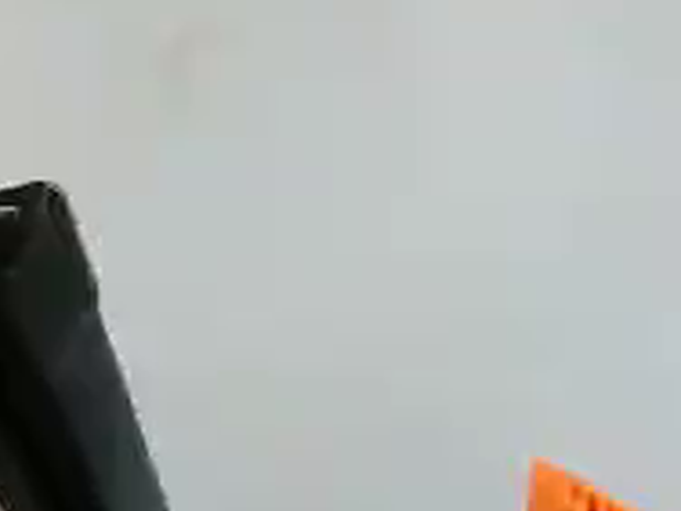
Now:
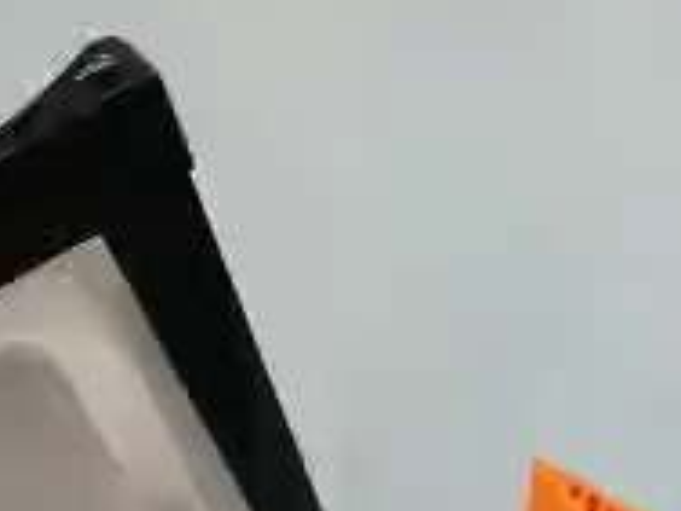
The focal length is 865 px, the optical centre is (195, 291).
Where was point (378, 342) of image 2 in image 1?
[436, 285]
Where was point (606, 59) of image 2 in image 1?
out of view
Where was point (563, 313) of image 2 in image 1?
[615, 319]
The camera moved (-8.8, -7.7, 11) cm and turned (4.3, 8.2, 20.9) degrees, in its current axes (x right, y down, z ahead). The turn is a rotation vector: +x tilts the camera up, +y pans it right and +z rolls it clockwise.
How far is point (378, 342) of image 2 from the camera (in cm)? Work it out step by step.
In image 1: (436, 285)
Lens distortion: small
With the camera's turn undone = (436, 285) rotated by (-4.3, -8.2, -20.9) degrees = (303, 287)
Parallax in x = 303 - 378 = -75 px
Pixels from centre = 303 - 195 = 108 px
Depth = (focal length * move right - pixels from centre * move ahead) / parallax = (865 * (-8.8) - 108 * 11) / (-75) = (-7612 - 1188) / (-75) = -8800 / (-75) = 117.3 cm
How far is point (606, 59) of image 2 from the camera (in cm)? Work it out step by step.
In image 1: out of view, so can't triangulate
Depth ≈ 143.7 cm
